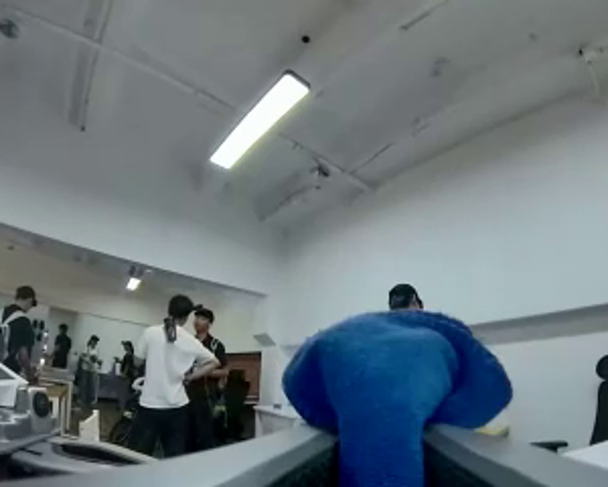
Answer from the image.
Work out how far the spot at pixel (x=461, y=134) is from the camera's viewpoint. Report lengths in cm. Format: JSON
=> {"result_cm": 231.9}
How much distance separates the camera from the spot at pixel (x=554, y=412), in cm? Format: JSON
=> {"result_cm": 128.9}
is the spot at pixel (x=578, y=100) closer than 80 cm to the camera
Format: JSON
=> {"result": false}
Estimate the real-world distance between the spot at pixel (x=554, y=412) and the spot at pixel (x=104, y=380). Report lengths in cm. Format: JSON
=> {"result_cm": 604.9}
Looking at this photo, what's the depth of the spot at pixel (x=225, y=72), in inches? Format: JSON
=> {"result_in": 99.0}
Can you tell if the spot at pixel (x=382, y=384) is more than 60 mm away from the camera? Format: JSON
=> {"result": true}
